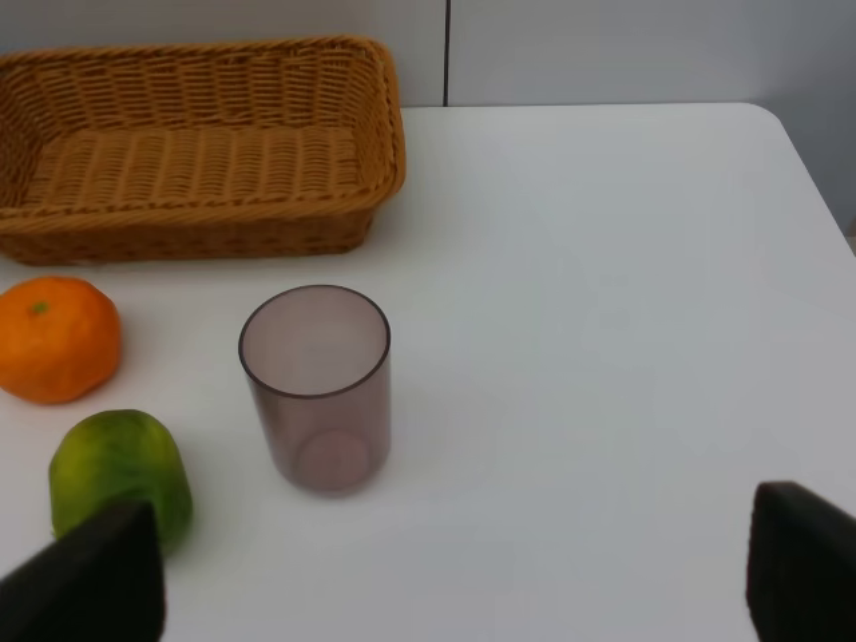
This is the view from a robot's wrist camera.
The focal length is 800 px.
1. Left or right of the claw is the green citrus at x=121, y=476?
That's left.
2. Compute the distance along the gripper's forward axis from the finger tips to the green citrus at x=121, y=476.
Close to 0.215m.
